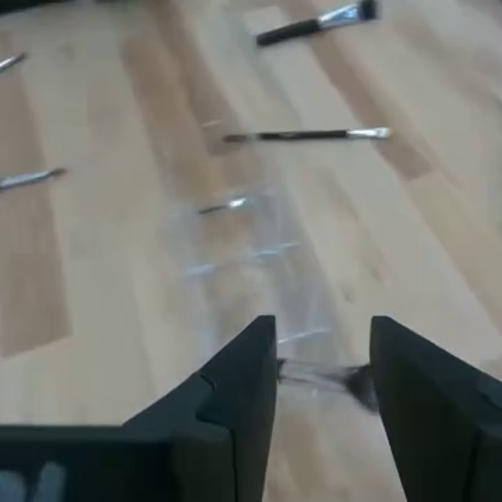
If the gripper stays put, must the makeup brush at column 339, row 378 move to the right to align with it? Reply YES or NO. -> NO
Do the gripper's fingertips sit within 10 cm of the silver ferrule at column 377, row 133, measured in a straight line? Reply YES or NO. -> NO
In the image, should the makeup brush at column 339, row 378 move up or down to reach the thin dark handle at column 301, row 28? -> Up
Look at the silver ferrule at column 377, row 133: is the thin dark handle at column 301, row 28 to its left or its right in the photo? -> Left
